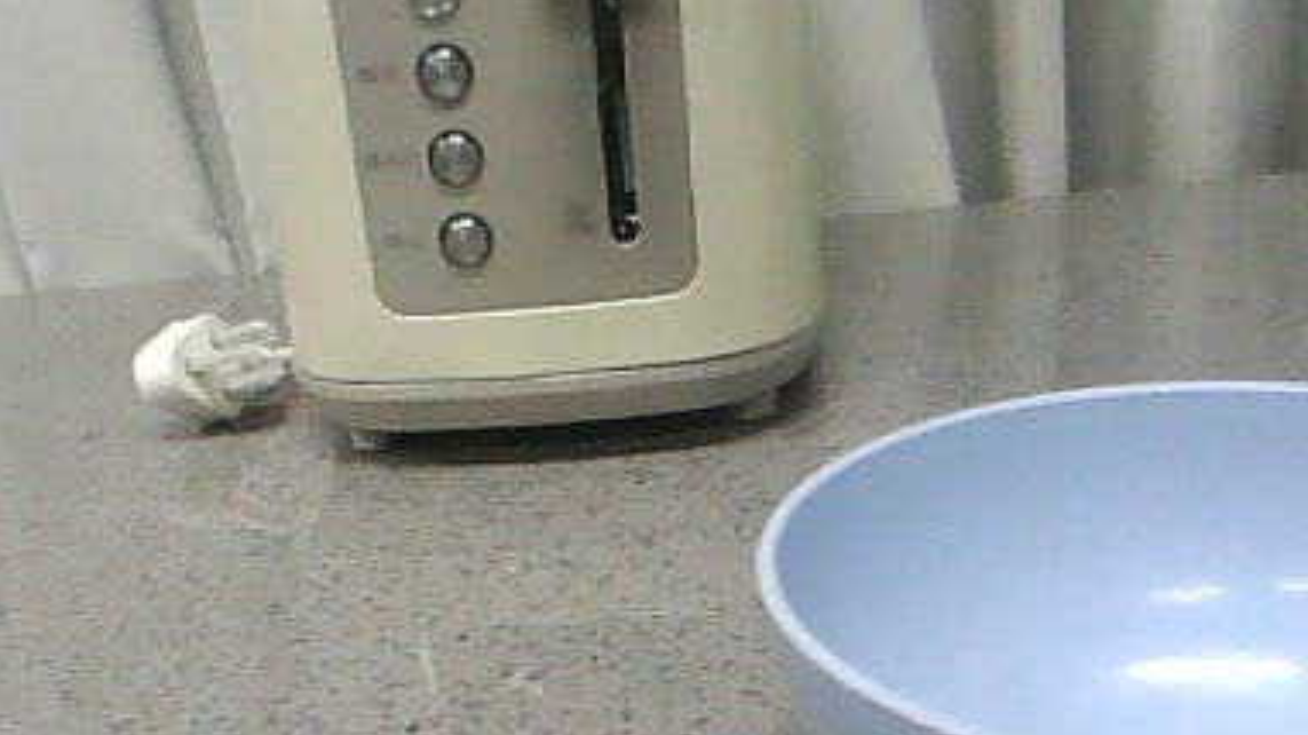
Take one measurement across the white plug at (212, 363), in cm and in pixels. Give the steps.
Physical span ≈ 3.1 cm
Opposite edges: (212, 317), (212, 420)
Span in the image = 420 - 317 = 103 px
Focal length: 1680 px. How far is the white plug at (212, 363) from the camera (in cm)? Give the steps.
Depth = focal length · physical span / span in the image = 1680 · 3.1 / 103 = 50.6 cm
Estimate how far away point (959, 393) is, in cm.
46.9
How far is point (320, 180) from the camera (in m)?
0.426
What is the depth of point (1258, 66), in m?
0.671
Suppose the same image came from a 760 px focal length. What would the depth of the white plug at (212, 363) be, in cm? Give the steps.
Depth = focal length · physical span / span in the image = 760 · 3.1 / 103 = 22.9 cm
